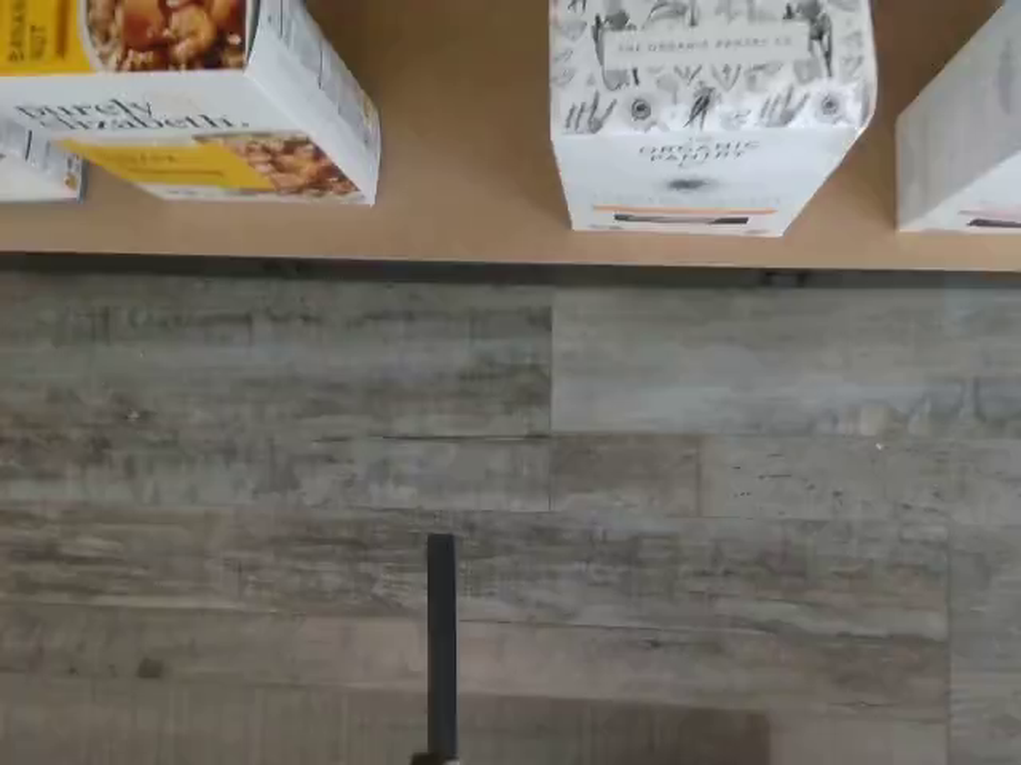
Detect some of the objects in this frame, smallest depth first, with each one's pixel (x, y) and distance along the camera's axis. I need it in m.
1. white box: [693, 117]; 0.373 m
2. yellow and white box: [176, 99]; 0.407 m
3. white box: [959, 142]; 0.439 m
4. yellow and white box: [32, 169]; 0.540 m

